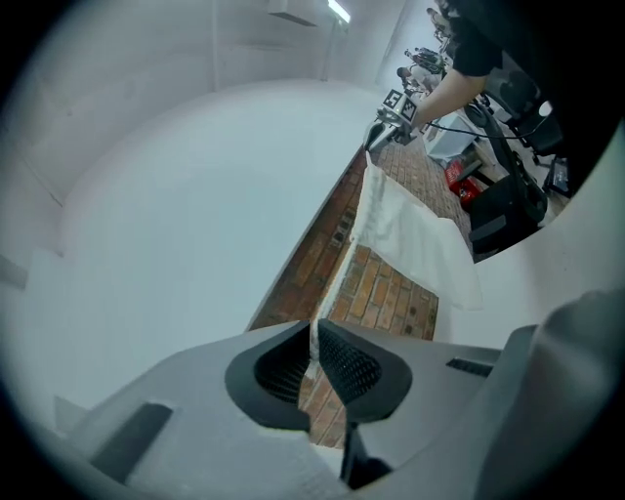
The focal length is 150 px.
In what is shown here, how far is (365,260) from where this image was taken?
0.57 meters

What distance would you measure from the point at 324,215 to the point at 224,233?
0.40 meters

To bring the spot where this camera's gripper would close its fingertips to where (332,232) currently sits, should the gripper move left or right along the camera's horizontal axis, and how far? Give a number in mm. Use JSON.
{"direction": "right", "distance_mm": 65}

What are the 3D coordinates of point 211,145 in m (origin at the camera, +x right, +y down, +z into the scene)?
(-0.452, -0.457, 0.493)

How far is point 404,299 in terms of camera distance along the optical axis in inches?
20.83

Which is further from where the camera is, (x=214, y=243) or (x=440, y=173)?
(x=440, y=173)

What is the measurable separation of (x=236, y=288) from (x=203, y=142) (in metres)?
0.70

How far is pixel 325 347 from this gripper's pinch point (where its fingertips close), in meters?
0.02

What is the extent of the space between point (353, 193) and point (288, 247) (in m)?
0.51

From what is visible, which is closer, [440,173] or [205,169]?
[205,169]

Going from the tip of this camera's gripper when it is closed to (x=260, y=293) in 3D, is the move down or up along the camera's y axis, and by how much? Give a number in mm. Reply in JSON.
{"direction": "down", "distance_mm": 45}

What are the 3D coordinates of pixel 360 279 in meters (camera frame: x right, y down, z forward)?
(0.173, 0.116, 0.529)

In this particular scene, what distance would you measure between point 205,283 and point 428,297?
818mm

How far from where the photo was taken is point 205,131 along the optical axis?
54.0 cm

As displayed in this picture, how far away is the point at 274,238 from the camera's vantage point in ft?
1.20

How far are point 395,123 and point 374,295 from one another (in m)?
0.56

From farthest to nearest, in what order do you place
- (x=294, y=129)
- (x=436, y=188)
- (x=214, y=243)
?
(x=436, y=188)
(x=294, y=129)
(x=214, y=243)

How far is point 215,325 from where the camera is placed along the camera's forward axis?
0.839 ft

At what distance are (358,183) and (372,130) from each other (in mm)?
399

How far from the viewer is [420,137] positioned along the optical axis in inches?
66.28

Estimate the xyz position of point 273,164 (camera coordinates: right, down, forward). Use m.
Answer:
(-0.148, -0.308, 0.488)

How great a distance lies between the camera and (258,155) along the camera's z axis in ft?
1.64

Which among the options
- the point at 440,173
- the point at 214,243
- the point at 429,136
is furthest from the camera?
the point at 429,136

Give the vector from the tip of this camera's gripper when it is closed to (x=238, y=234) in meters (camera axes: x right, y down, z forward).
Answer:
(-0.200, -0.088, 0.241)

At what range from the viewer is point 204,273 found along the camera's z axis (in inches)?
11.57

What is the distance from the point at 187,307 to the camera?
25.5 centimetres
